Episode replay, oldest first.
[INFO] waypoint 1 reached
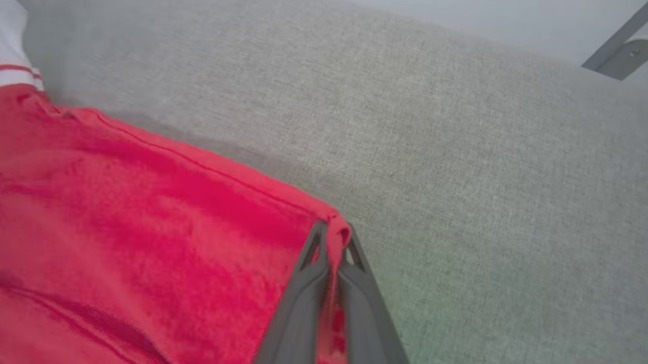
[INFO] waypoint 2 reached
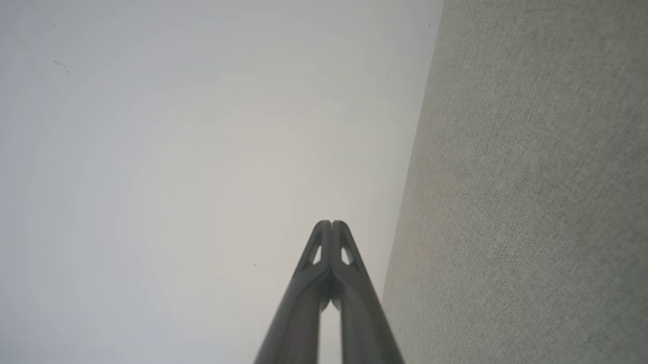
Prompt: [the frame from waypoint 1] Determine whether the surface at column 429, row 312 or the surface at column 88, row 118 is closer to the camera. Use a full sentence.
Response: Of the surface at column 429, row 312 and the surface at column 88, row 118, the camera is closer to the surface at column 429, row 312.

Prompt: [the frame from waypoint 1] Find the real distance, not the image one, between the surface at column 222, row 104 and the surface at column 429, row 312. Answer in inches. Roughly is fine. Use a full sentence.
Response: distance from the surface at column 222, row 104 to the surface at column 429, row 312 is roughly 7 inches

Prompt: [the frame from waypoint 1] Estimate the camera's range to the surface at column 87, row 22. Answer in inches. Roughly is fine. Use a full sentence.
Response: As far as I can tell, the surface at column 87, row 22 is 9 inches from the camera.

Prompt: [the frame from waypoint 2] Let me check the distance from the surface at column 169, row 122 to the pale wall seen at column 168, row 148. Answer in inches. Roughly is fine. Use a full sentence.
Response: In the real scene, the surface at column 169, row 122 and the pale wall seen at column 168, row 148 are separated by 2 inches, point to point.

